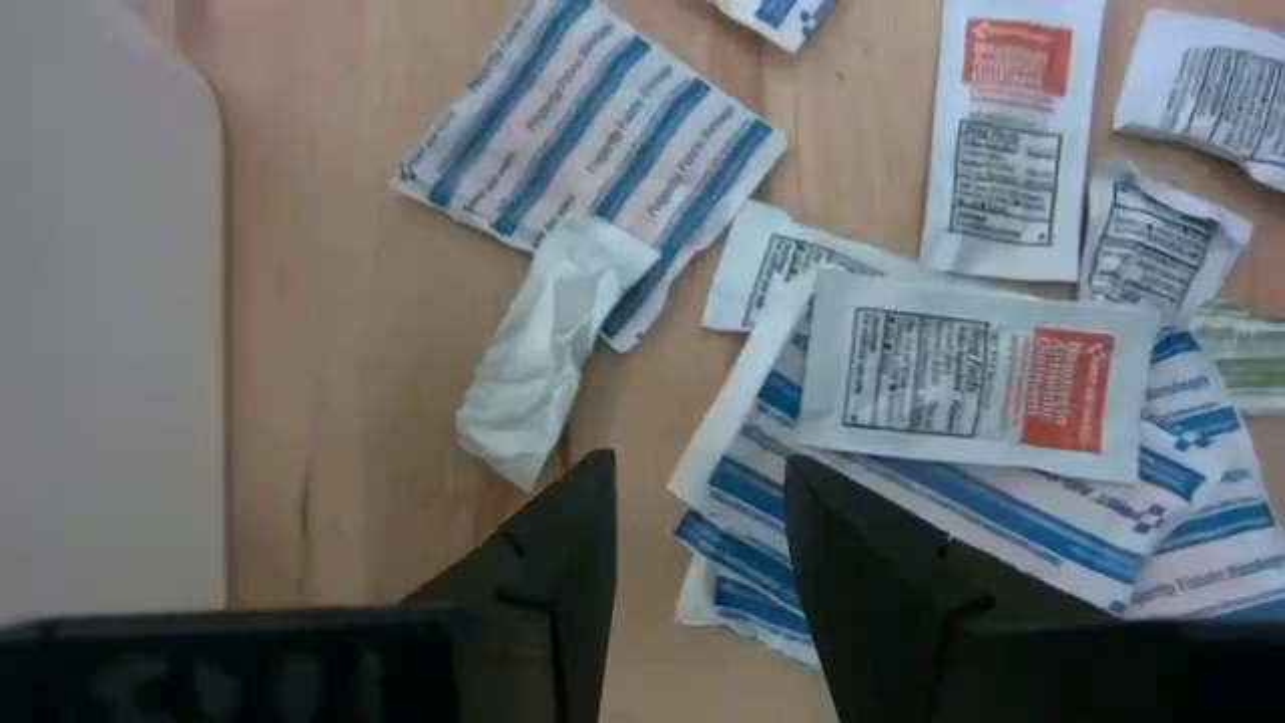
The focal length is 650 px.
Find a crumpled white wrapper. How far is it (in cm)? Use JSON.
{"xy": [543, 362], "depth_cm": 13.4}
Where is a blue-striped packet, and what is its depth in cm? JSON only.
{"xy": [743, 501], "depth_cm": 12.8}
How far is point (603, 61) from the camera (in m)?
0.141
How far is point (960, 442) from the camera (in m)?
0.126
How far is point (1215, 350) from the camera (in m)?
0.130
